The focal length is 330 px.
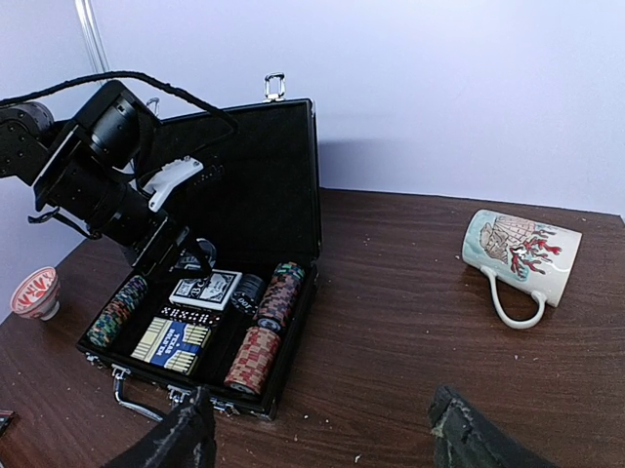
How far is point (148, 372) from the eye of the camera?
0.317m

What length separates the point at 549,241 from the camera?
0.306 metres

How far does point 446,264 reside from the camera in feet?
1.407

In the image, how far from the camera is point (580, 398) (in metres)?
0.233

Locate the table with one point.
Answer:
(391, 322)

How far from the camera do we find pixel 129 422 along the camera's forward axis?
293 mm

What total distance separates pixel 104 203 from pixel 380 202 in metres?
0.444

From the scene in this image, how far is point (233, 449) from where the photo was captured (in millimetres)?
267

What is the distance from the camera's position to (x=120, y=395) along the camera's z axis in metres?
0.312

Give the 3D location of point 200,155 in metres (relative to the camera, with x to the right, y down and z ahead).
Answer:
(-0.164, -0.108, 0.439)

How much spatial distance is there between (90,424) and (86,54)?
0.828 m

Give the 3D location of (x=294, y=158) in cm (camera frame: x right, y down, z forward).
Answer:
(-2.8, -9.2, 40.6)

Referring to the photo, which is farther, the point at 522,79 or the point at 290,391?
the point at 522,79

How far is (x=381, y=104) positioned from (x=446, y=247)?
0.256 meters

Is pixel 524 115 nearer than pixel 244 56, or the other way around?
pixel 524 115

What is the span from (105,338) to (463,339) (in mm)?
442

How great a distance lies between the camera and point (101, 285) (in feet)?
1.661

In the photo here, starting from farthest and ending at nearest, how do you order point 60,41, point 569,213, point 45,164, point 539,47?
point 60,41, point 569,213, point 539,47, point 45,164
